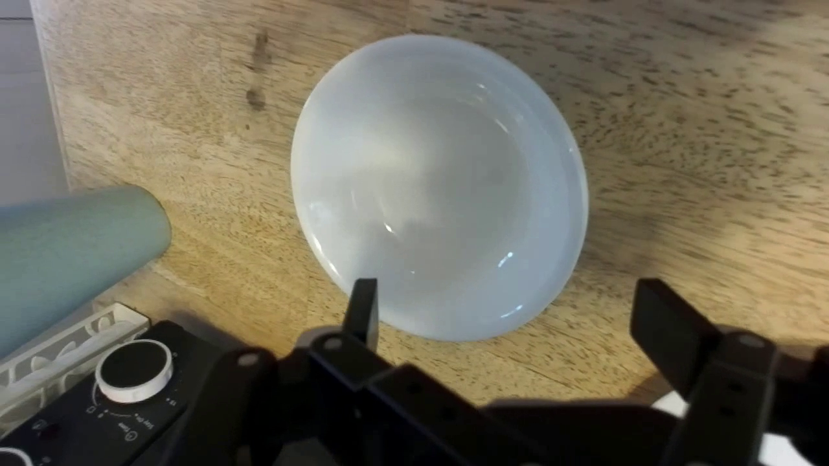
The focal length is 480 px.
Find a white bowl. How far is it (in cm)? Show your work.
Position in the image: (438, 182)
Opposite edges: (314, 90), (565, 282)
Size in pixels = √((565 - 314)² + (282 - 90)²) = 316 px
True size ≈ 14.3 cm
Distance from the camera = focal length × true size / size in pixels = 480 × 14.3 / 316 = 21.7 cm
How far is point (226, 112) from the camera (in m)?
0.28
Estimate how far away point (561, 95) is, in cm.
20.0
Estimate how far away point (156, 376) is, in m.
0.30
